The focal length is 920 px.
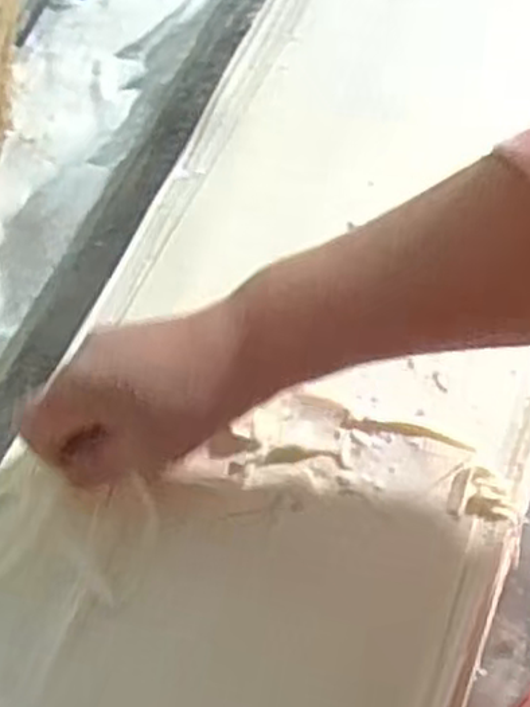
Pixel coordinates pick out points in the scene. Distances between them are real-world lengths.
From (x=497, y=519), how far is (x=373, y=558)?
6.1 centimetres

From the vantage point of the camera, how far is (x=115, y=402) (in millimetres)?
388

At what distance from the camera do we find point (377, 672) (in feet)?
1.331

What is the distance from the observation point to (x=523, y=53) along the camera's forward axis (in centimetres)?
60.5

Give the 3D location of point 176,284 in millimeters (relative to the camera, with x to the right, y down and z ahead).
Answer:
(-50, -39, 525)

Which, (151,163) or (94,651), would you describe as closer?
(94,651)

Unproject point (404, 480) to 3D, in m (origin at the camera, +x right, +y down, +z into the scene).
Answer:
(0.067, 0.062, 0.449)

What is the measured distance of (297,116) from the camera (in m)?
0.586

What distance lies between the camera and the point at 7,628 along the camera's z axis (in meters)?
0.408

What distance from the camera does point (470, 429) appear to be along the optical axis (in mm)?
464

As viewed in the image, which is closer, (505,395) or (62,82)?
(505,395)

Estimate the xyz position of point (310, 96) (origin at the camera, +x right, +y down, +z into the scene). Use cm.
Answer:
(2.7, -16.0, 59.2)

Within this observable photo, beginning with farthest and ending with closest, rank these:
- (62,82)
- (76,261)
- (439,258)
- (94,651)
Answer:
(62,82), (76,261), (94,651), (439,258)

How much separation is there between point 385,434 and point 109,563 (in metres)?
0.148

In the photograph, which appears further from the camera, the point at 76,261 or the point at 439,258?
the point at 76,261

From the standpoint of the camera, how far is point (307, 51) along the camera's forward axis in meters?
0.603

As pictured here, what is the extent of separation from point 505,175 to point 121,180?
0.375 metres

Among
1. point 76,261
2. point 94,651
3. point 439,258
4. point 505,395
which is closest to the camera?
point 439,258

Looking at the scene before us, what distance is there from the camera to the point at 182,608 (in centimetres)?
41.1

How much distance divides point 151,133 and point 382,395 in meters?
0.330

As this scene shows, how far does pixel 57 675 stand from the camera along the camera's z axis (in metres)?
0.395

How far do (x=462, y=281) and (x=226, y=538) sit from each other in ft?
0.533
